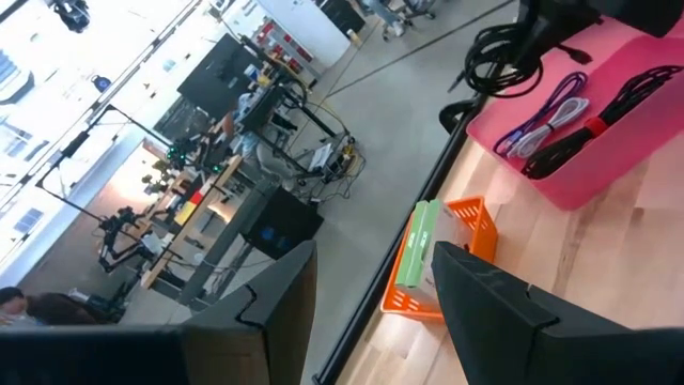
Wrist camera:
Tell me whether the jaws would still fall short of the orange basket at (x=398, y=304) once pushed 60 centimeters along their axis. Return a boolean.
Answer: false
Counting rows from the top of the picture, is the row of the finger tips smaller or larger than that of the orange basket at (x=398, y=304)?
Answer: smaller
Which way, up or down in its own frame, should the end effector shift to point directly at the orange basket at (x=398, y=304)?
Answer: down
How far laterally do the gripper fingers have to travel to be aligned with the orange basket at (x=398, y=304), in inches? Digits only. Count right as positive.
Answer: 2.2
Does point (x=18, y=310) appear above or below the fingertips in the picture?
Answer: below
